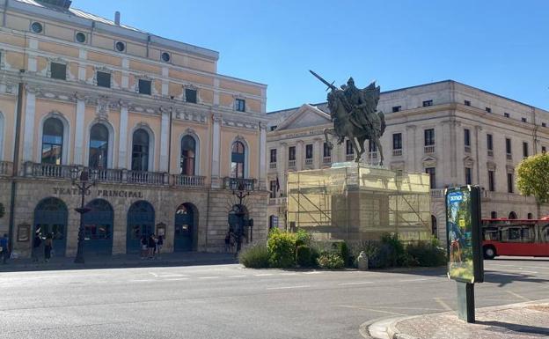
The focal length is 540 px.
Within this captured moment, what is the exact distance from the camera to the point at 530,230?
125 feet

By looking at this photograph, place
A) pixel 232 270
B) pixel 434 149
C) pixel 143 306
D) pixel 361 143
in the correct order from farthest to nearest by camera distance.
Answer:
pixel 434 149 > pixel 361 143 > pixel 232 270 > pixel 143 306

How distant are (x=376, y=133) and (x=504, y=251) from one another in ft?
60.5

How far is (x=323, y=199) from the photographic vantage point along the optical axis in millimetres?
26578

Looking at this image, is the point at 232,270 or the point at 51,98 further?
the point at 51,98

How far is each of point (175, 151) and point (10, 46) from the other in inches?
503

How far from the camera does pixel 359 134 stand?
26.2m

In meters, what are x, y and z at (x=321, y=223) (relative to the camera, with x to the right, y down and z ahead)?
(2.27, 2.59, 26.28)

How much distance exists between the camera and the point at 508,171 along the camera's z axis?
2325 inches

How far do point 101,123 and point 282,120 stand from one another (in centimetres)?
3621

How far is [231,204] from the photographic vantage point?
4250 centimetres

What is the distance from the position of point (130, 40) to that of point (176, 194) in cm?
1142

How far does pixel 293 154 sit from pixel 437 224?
20.8m

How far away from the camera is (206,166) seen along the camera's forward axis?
4169 centimetres

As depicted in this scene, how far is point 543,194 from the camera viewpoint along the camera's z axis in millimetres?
43656

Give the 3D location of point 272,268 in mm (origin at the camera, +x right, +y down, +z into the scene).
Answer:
(-95, 4276, 23438)

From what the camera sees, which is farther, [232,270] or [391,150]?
[391,150]

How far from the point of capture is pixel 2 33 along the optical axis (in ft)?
108

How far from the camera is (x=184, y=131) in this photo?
40.7m

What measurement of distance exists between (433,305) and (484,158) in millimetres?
47830

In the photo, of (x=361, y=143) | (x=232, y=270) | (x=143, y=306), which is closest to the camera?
(x=143, y=306)

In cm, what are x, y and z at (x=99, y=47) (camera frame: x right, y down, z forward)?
(-1188, -832, 3706)

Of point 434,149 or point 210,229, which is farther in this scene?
point 434,149
